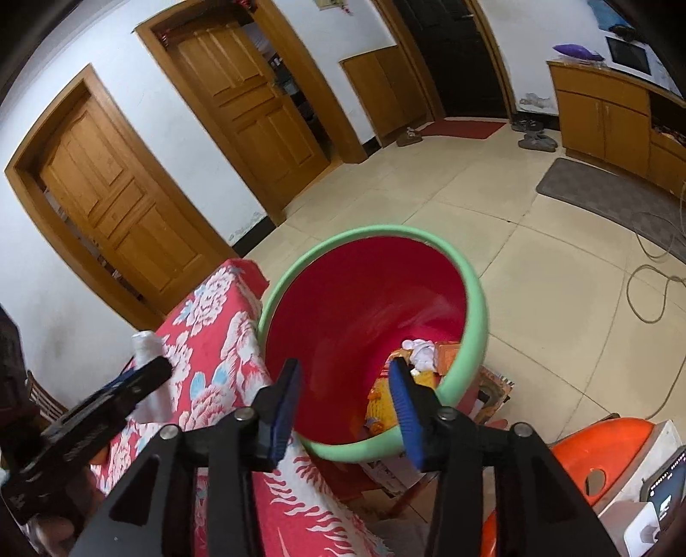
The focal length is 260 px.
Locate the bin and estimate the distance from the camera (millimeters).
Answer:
[474,317], 168 millimeters

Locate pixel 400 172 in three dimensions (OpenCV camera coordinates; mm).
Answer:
(373, -837, 1590)

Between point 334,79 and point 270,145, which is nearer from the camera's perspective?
point 334,79

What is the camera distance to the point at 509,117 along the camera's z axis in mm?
1457

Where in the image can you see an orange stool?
(600, 450)

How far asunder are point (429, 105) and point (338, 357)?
265.8 cm

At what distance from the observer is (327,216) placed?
1617 mm

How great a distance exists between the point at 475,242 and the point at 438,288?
766 millimetres

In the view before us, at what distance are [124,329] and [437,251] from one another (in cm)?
217.0

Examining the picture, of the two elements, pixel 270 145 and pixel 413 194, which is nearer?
pixel 413 194

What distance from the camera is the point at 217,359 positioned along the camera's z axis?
0.270m

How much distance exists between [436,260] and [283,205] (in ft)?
6.817

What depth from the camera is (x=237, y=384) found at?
22.9cm

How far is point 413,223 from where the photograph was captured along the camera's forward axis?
117.9 cm

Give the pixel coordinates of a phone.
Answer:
(660, 493)

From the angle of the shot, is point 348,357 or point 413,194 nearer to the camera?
point 348,357

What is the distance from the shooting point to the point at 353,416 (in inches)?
14.64

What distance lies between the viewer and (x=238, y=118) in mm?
1573

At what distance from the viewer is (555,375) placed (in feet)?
1.669

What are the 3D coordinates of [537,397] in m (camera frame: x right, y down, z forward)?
(0.493, 0.255, 0.505)
